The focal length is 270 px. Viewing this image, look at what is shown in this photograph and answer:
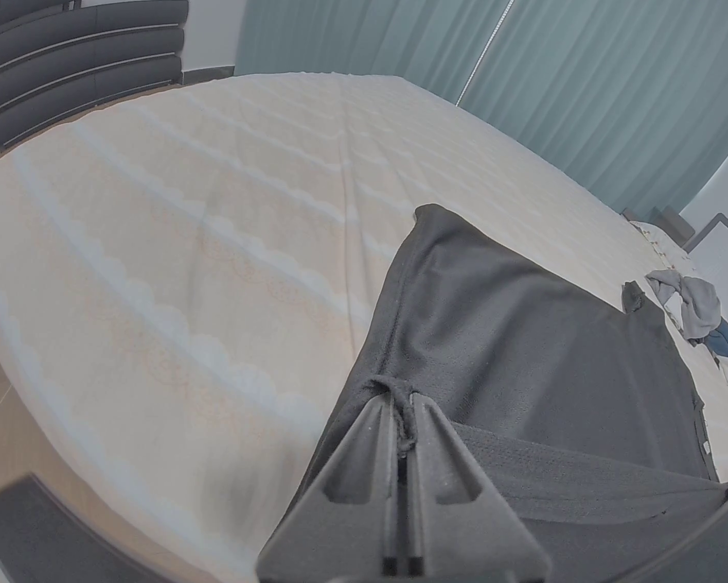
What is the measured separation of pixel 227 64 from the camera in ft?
4.782

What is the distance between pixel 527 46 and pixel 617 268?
1.336 meters

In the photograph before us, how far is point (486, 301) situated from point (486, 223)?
161 millimetres

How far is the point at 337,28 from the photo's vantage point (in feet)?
3.866

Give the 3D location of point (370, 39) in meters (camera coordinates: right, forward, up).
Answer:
(-0.009, 1.167, 1.460)

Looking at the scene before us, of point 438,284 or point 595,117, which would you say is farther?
point 595,117

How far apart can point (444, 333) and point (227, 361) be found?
13.1 cm

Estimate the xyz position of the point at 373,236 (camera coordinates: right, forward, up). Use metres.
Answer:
(0.008, 0.231, 0.048)

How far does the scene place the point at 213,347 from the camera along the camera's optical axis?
13.5cm

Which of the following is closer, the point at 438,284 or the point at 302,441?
the point at 302,441

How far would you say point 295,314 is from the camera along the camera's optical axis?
0.165 m

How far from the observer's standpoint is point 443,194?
1.069 ft

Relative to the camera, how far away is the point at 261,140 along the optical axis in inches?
10.96

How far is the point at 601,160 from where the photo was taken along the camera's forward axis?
1086mm

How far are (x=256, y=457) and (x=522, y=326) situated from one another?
0.692ft

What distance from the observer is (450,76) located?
1.152m

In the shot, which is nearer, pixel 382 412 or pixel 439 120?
pixel 382 412

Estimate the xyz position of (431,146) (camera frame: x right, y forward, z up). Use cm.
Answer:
(12.3, 44.3, 27.0)

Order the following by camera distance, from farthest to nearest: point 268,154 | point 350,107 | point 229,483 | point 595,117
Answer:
point 595,117 > point 350,107 > point 268,154 > point 229,483

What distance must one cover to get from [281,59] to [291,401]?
7.184 ft

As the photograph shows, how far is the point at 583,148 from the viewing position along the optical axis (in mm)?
1091

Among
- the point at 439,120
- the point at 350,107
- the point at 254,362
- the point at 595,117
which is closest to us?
the point at 254,362

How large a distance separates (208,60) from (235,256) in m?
2.176
